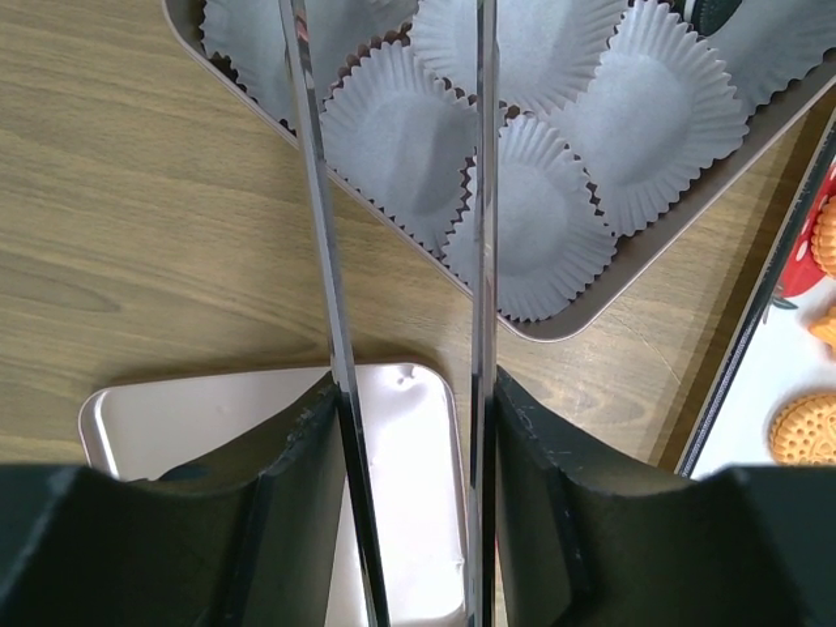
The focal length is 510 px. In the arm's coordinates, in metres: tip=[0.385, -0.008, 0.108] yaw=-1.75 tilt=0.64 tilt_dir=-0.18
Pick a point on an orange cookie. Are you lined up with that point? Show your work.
Orange cookie: at (802, 434)
Spot straight below the gripper: (418, 304)
Gap right in the image ≈ 0.188 m
Gap up in the image ≈ -0.065 m
Image right, in the arm's axes = (cos(yaw), sin(yaw)) = (cos(-1.75), sin(-1.75)) = (-0.178, -0.984)
Image up, in the arm's axes = (-sin(yaw), cos(yaw)) = (0.984, -0.178)
Move = gap right * image right + gap up * image up = 0.188 * (-0.178, -0.984) + (-0.065) * (0.984, -0.178) = (-0.097, -0.173) m
Target = tip + move = (0.385, -0.008) + (-0.097, -0.173) = (0.288, -0.181) m
Length of the move = sqrt((-0.097)^2 + (-0.173)^2) = 0.198 m
Lined up (within 0.02 m)? 0.198 >= 0.02, so no
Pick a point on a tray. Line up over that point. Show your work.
Tray: at (640, 251)
Spot straight below the gripper: (418, 304)
Gap right in the image ≈ 0.085 m
Gap up in the image ≈ 0.030 m
Image right, in the arm's axes = (cos(yaw), sin(yaw)) = (cos(-1.75), sin(-1.75)) = (-0.178, -0.984)
Image up, in the arm's axes = (-sin(yaw), cos(yaw)) = (0.984, -0.178)
Move = gap right * image right + gap up * image up = 0.085 * (-0.178, -0.984) + 0.030 * (0.984, -0.178) = (0.014, -0.089) m
Target = tip + move = (0.385, -0.008) + (0.014, -0.089) = (0.399, -0.097) m
Length of the move = sqrt(0.014^2 + (-0.089)^2) = 0.090 m
Lined up already (within 0.02 m)? 0.090 >= 0.02, so no
